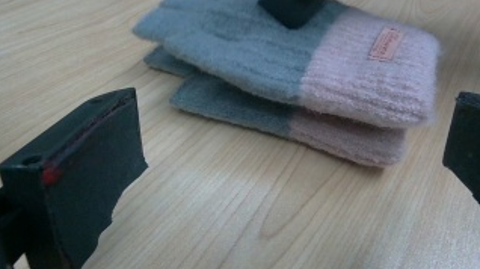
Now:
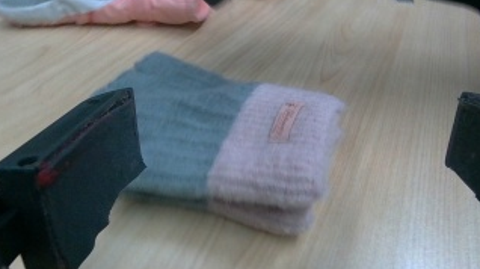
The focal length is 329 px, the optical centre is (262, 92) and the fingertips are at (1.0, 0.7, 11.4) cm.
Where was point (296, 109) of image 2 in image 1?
[400, 34]
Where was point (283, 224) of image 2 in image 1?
[372, 152]
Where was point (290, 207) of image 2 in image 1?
[390, 126]
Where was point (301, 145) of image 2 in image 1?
[408, 67]
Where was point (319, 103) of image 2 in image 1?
[423, 35]
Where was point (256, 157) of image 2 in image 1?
[355, 71]
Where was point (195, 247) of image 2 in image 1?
[273, 174]
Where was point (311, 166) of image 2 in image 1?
[421, 88]
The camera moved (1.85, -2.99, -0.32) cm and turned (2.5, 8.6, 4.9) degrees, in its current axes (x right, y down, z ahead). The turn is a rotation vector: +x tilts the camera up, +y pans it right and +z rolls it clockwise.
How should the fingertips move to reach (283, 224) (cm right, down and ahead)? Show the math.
In image 1: (372, 152)
Lens distortion: small
With the camera's turn undone = (372, 152) rotated by (-2.5, -8.6, -4.9) degrees = (325, 157)
Shift in y = 157 - 224 = -67 px
Pixels from centre = 157 - 92 = 65 px
Depth = (focal length * move down - pixels from centre * move ahead) / shift = (329 * (-2.99) - 65 * (-0.32)) / (-67) = (-983.71 - (-20.8)) / (-67) = -962.91 / (-67) = 14.4 cm
Right of the camera = (x - centre x) * depth / focal length = (283 - 262) * 14.4 / 329 = 0.9 cm
Down from the camera = (y - centre y) * depth / focal length = (224 - 92) * 14.4 / 329 = 5.8 cm
From the fingertips = (right, down, depth) - fingertips = (0.9, 5.8, 14.4) - (1.0, 0.7, 11.4) = (-0.1, 5.1, 3.0) cm
Would closing now pinch that exact spot? no
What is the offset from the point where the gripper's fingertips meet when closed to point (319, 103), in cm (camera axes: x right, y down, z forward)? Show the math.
In image 1: (423, 35)
Lens distortion: small
With the camera's turn undone = (423, 35) rotated by (-2.5, -8.6, -4.9) degrees = (360, 42)
Shift in y = 42 - 103 = -61 px
Pixels from centre = 42 - 92 = -50 px
Depth = (focal length * move down - pixels from centre * move ahead) / shift = (329 * (-2.99) - (-50) * (-0.32)) / (-61) = (-983.71 - 16) / (-61) = -999.71 / (-61) = 16.4 cm
Right of the camera = (x - centre x) * depth / focal length = (319 - 262) * 16.4 / 329 = 2.8 cm
Down from the camera = (y - centre y) * depth / focal length = (103 - 92) * 16.4 / 329 = 0.5 cm
From the fingertips = (right, down, depth) - fingertips = (2.8, 0.5, 16.4) - (1.0, 0.7, 11.4) = (1.8, -0.2, 5.0) cm
Would closing now pinch that exact spot? no
